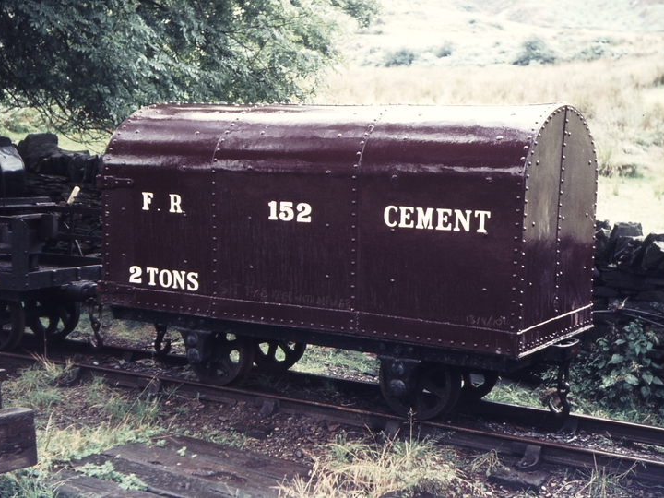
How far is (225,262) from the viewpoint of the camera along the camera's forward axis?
6804 millimetres

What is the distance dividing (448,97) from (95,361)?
14453 mm

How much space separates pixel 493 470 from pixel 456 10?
34.0 metres

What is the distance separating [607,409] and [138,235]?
15.4 ft

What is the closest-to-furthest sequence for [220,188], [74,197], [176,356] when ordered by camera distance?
[220,188], [176,356], [74,197]

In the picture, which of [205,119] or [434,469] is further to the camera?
[205,119]

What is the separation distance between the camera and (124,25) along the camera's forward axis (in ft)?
37.8

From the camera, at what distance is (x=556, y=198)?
610cm

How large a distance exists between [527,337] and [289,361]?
298cm

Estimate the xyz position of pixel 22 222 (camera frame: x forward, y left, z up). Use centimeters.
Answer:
(793, 324, 28)

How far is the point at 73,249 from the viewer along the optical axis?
10.7 metres

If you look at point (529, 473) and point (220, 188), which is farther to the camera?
point (220, 188)

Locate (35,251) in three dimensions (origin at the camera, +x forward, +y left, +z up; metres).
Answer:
(8.22, 3.22, -0.02)

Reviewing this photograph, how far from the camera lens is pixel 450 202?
5719 millimetres

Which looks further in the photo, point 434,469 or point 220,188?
point 220,188

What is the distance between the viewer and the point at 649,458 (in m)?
5.74

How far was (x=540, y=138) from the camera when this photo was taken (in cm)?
561

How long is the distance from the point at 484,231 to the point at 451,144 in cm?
71

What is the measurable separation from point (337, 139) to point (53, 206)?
469cm

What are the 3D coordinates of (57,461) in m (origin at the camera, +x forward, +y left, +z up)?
(5.74, 2.08, -1.61)

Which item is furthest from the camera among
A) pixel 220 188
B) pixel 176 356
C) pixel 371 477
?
pixel 176 356

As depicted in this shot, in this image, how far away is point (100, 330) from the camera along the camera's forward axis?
1010 centimetres

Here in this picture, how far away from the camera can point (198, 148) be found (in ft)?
22.4
